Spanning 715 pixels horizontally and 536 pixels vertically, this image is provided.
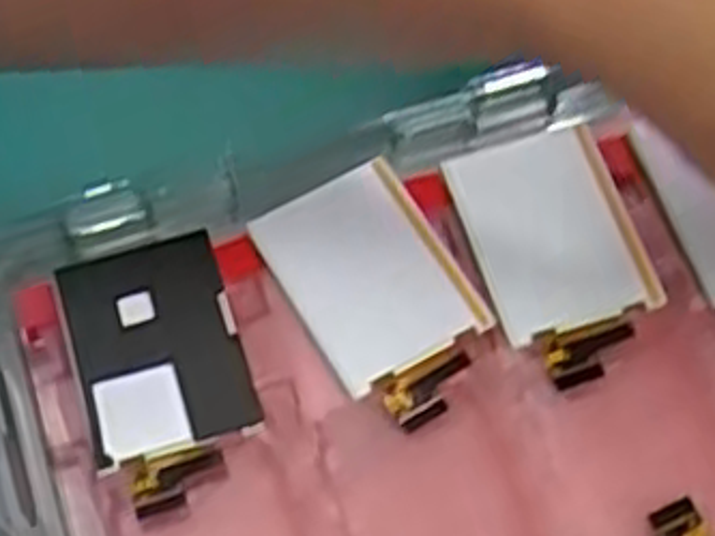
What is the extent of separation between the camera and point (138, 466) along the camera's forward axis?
0.255m

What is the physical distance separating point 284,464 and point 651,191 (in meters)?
0.100

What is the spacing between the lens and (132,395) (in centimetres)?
26.0

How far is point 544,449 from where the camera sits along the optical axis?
0.856 feet

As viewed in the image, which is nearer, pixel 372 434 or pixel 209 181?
pixel 372 434

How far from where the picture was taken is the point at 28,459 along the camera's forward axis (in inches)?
10.34

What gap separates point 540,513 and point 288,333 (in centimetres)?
6.4

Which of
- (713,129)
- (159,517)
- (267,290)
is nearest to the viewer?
(713,129)

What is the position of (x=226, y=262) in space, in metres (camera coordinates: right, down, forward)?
(-0.028, -0.001, 0.277)

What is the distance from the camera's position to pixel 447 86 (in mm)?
303

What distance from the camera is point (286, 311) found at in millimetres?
276

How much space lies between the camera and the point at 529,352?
0.267 metres

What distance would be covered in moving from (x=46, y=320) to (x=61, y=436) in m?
0.025

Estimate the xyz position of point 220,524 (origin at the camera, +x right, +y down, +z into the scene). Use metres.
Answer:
(-0.027, 0.051, 0.252)

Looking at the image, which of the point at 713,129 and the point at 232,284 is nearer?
the point at 713,129

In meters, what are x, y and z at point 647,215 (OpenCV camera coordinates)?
(0.063, -0.011, 0.285)

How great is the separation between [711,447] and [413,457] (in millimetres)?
61

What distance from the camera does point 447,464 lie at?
26.0 cm

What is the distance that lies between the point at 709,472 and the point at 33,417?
140 millimetres

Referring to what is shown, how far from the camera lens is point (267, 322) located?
27.3 centimetres

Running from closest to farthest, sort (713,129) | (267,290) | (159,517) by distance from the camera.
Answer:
(713,129), (159,517), (267,290)

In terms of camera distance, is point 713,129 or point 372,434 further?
point 372,434
